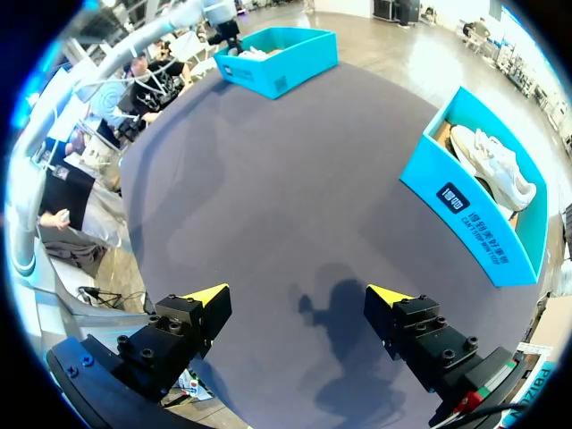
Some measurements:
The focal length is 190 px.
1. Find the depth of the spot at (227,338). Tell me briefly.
Maybe 30.7 centimeters.
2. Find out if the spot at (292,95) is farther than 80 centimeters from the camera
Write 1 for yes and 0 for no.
0
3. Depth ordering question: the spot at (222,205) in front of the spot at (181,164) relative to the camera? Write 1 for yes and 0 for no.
1
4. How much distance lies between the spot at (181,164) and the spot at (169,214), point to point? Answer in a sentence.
I get 15.8 centimeters.
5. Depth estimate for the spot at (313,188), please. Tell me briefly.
Around 36.9 centimeters.
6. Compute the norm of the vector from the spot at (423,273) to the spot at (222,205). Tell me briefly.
Somewhere around 43.8 centimeters.
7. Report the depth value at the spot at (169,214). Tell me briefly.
42.1 centimeters from the camera.
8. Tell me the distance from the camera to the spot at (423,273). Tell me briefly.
Roughly 28.4 centimeters.
